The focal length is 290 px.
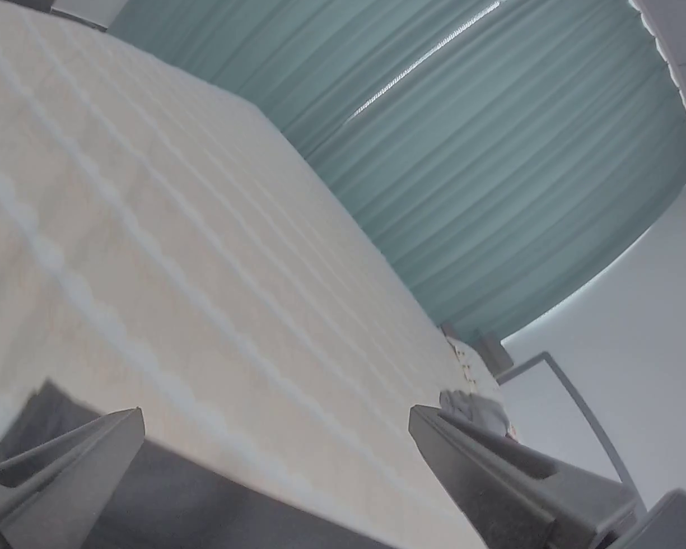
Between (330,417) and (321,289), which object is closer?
(330,417)

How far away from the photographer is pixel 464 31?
121.3 cm

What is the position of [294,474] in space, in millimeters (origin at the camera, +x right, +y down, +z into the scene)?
(-28, 143, 182)

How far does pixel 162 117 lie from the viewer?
320 millimetres

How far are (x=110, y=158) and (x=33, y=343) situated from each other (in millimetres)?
183

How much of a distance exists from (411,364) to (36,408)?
2.061ft

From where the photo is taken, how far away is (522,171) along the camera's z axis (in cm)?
146.3

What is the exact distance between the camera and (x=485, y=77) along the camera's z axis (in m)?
1.298

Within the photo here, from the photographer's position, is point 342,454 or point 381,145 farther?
point 381,145

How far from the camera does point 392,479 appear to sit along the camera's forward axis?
11.15 inches

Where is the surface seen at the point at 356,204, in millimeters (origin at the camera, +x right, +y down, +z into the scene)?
(80, -385, 1595)

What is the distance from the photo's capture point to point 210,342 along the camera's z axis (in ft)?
0.616

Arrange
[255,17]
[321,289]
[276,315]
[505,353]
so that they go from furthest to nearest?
[505,353]
[255,17]
[321,289]
[276,315]

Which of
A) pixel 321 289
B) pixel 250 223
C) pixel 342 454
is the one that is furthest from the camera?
pixel 321 289

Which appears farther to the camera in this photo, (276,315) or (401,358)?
(401,358)

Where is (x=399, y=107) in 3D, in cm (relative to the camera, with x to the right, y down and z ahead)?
(31.9, -84.8, 138.8)

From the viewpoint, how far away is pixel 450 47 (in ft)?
4.110

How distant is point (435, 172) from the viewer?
59.28 inches

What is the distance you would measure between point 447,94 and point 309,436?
64.80 inches

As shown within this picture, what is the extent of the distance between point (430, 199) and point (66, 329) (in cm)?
164.1

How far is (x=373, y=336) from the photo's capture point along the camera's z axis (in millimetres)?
505

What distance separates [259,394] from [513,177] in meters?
1.739

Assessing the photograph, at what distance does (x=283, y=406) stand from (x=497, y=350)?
1896 millimetres
